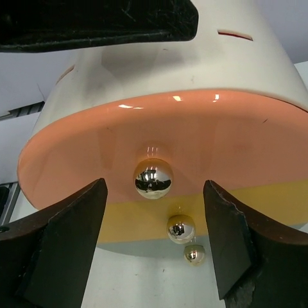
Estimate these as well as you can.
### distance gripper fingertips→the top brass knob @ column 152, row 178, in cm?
Approx. 1.5 cm

